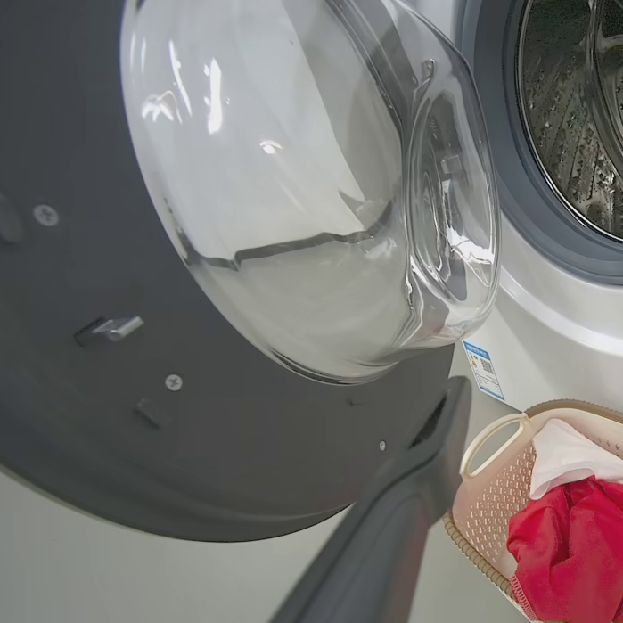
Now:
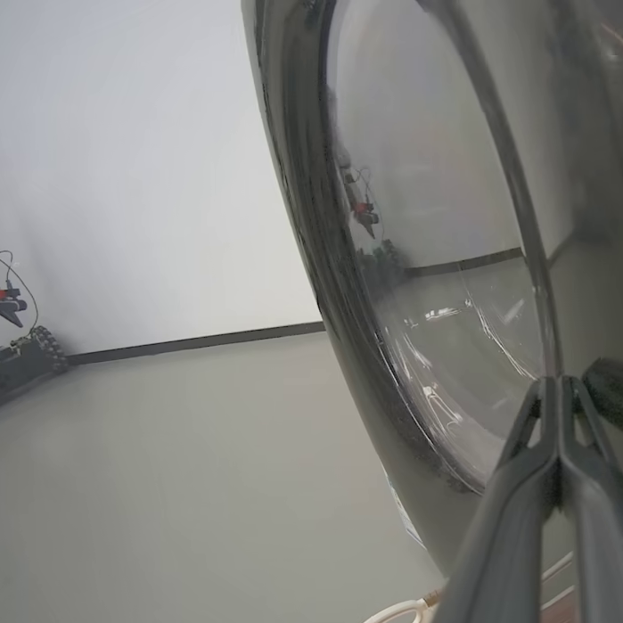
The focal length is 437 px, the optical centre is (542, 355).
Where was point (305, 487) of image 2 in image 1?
hidden
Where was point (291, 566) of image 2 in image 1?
hidden
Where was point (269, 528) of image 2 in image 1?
hidden
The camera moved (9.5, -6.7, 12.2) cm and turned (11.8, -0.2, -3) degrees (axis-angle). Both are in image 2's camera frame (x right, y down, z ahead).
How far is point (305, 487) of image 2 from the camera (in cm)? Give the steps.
In image 1: hidden, so can't triangulate
Depth by eye: about 91.7 cm
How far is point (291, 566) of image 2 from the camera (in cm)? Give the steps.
In image 1: hidden, so can't triangulate
Depth by eye: about 75.4 cm
